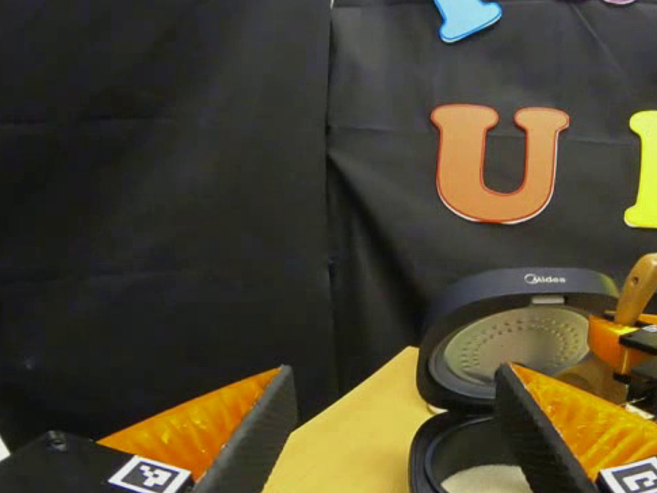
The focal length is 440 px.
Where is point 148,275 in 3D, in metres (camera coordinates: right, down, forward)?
(-0.350, 0.073, 0.788)

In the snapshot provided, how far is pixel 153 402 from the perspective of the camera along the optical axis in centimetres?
82.8

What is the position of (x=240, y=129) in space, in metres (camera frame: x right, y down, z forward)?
(-0.189, -0.267, 0.856)

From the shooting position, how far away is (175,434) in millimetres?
106

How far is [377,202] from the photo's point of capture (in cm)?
102.1

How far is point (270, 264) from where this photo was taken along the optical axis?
979 mm

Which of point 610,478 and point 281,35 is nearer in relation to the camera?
point 610,478

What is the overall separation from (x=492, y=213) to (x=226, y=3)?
0.778m

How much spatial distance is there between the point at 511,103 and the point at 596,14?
0.319 meters

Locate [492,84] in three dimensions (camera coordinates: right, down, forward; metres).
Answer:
(0.361, -0.409, 0.853)

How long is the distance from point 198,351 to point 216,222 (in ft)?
1.039

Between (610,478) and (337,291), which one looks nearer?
(610,478)

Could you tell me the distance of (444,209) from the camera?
0.960 meters

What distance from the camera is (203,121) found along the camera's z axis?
796mm

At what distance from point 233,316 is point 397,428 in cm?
46.6

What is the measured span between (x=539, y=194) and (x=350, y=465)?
0.718 m

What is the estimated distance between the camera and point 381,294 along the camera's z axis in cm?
108.2

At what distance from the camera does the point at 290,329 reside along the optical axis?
1.050 meters

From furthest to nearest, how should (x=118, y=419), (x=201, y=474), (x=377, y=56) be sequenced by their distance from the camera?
1. (x=377, y=56)
2. (x=118, y=419)
3. (x=201, y=474)

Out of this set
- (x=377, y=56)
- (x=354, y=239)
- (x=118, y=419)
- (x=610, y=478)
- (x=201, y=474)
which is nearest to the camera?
(x=610, y=478)

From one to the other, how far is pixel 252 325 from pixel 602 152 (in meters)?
0.892

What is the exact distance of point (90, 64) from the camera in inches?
23.79

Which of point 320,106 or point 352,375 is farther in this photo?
point 352,375
